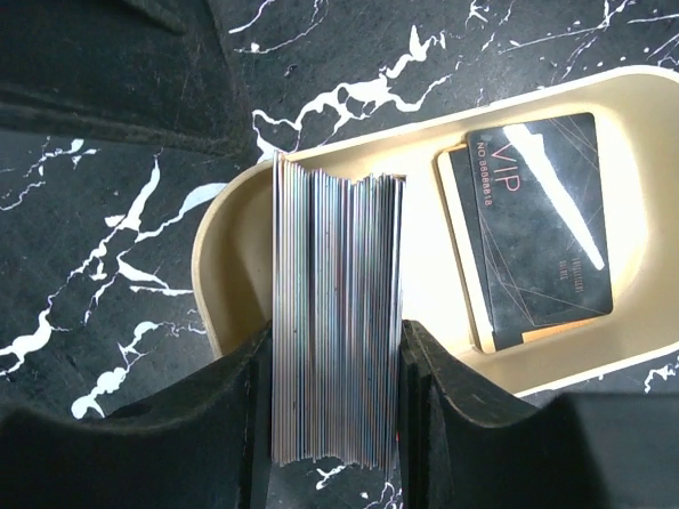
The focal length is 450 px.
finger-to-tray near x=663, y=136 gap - 14.1 centimeters.
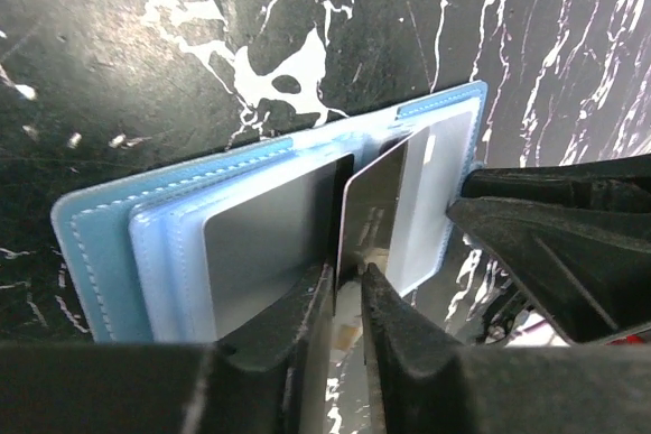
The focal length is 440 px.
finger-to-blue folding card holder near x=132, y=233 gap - 7.3 centimeters.
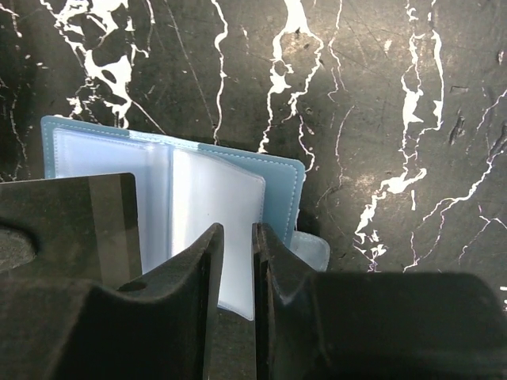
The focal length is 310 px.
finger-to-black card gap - 7.5 centimeters.
